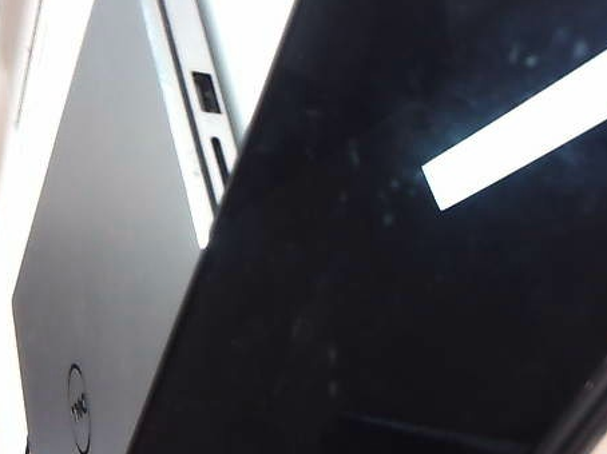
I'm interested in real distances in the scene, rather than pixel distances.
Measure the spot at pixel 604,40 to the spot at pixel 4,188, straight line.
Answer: 0.61 m.
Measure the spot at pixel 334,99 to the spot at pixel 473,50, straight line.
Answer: 0.03 m.
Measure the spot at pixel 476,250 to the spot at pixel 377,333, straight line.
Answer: 0.02 m.
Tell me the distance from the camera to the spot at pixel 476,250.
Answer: 0.08 m.
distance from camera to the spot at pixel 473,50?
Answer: 0.08 m.
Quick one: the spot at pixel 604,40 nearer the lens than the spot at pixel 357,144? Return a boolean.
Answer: True
